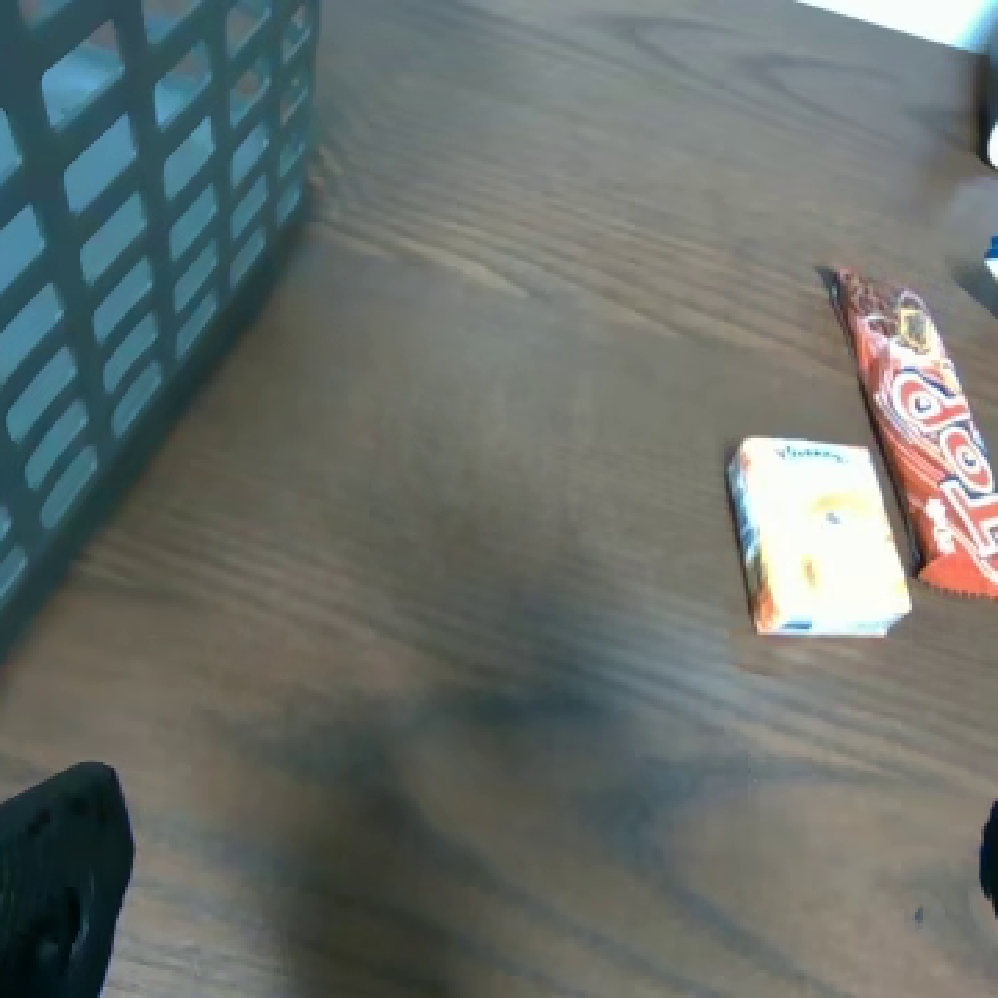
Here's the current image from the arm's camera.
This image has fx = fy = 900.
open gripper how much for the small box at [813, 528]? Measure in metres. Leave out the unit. 0.058
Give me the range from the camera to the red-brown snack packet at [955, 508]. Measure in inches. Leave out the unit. 14.1
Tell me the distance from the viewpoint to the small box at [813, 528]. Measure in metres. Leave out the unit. 0.334
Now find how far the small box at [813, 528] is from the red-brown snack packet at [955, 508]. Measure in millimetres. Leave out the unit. 68
